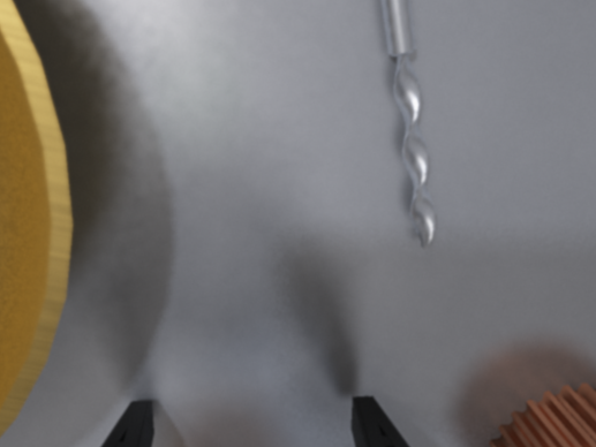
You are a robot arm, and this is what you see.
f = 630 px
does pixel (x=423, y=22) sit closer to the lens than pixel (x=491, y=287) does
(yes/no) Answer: Yes
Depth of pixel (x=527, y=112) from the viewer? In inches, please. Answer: 5.4 in
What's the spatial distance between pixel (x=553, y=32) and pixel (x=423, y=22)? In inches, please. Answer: 1.1 in
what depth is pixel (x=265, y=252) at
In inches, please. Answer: 5.4 in
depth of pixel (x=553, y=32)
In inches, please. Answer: 5.2 in
